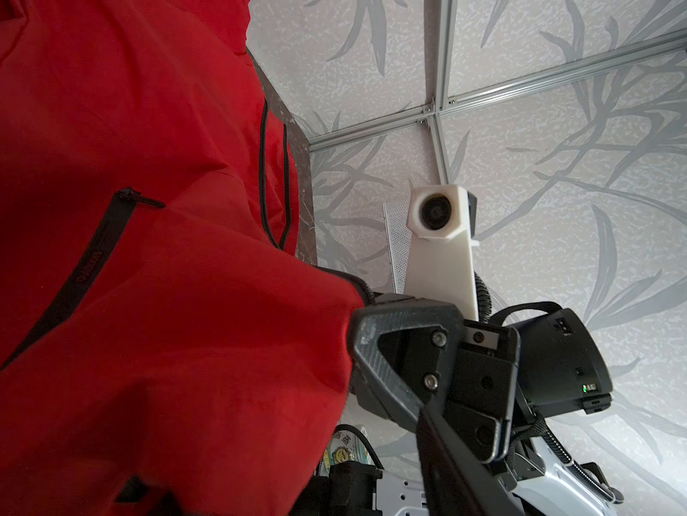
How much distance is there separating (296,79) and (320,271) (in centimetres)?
70.4

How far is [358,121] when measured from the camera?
866mm

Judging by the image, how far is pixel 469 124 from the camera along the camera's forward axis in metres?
0.819

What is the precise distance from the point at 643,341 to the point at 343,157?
0.831 m

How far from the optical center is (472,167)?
798 mm

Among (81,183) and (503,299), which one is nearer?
(81,183)

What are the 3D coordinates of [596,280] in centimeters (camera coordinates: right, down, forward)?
(57.7, 4.8, 67.9)

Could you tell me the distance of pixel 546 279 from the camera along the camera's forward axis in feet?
2.314

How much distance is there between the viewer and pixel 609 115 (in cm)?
73.1

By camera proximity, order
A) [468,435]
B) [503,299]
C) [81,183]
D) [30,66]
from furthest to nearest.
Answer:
[503,299] → [81,183] → [30,66] → [468,435]

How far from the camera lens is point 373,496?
6.4 cm

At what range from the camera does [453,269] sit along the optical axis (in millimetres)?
189

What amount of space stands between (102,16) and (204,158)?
11.7 cm

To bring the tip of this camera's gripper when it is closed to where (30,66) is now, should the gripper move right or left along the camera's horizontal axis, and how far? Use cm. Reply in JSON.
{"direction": "left", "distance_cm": 18.8}

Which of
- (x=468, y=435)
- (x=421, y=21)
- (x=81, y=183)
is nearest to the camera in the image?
(x=468, y=435)

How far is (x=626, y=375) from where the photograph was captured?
2.081 feet

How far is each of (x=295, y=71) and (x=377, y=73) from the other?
198mm

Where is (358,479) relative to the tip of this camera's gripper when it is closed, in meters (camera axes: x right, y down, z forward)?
(0.023, 0.234, 0.306)

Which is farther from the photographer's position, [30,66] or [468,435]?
[30,66]

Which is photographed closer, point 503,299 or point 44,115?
point 44,115

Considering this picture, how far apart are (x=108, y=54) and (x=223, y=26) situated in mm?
188

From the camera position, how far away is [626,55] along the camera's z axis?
0.721 m

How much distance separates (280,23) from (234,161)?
0.378 m

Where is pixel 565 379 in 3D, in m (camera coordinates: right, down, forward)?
(0.148, 0.076, 0.198)

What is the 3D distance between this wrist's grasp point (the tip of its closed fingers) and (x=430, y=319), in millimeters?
75

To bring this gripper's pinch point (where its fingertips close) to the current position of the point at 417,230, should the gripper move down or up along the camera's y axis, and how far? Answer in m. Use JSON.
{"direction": "up", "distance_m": 0.067}

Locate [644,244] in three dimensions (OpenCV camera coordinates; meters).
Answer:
(0.672, -0.029, 0.668)
